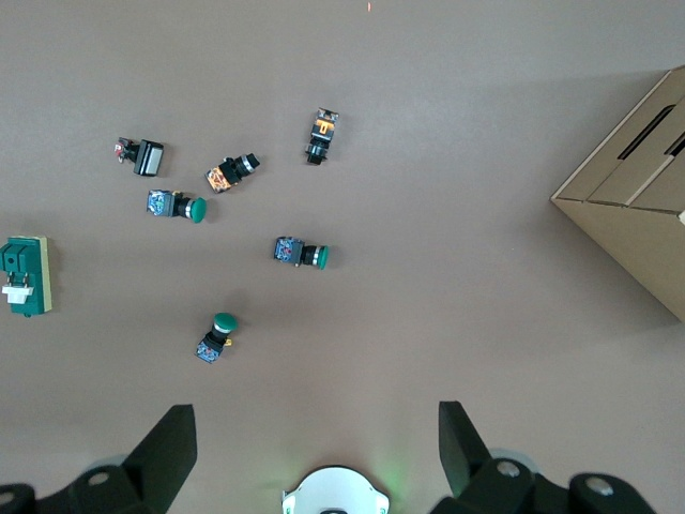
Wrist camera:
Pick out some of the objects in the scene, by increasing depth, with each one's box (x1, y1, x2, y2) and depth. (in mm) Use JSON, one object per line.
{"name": "cardboard box", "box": [551, 66, 685, 321], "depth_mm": 470}
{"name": "black and silver component", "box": [115, 138, 164, 177], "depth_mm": 589}
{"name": "blue motor with green cap", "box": [147, 190, 207, 224], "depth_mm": 605}
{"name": "blue motor with green cap", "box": [274, 237, 329, 270], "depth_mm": 617}
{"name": "blue motor with green cap", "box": [196, 313, 238, 363], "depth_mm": 649}

